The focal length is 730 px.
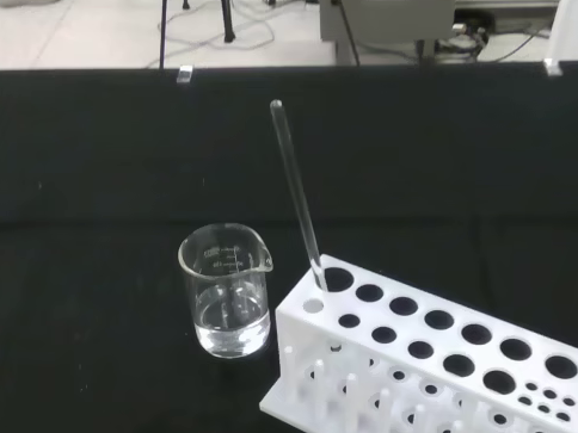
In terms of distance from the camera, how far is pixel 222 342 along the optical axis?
0.610m

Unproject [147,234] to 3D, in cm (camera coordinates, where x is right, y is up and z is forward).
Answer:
(-14.5, -1.9, 75.7)

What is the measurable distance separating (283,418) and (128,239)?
0.913ft

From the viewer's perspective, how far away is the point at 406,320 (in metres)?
0.526

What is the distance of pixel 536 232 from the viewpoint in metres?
0.729

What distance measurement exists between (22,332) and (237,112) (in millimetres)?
400

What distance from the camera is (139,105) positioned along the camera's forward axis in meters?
0.959

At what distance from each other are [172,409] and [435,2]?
2085mm

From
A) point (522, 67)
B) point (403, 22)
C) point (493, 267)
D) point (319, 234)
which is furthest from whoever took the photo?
point (403, 22)

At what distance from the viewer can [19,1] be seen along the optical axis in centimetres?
303.5

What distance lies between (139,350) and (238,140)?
33.3 centimetres

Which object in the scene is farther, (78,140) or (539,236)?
(78,140)

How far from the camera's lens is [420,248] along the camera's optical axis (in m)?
0.719

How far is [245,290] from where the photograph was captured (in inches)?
23.37

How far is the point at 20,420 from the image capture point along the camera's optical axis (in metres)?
0.587

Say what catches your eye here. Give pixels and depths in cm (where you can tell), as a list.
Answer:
- thin glass rod (296, 195)
- small clear beaker (228, 290)
- white test tube rack (436, 397): 49.6 cm

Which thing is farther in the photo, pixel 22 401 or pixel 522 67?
pixel 522 67

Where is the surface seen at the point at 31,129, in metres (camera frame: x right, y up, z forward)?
(-0.315, 0.107, 0.924)
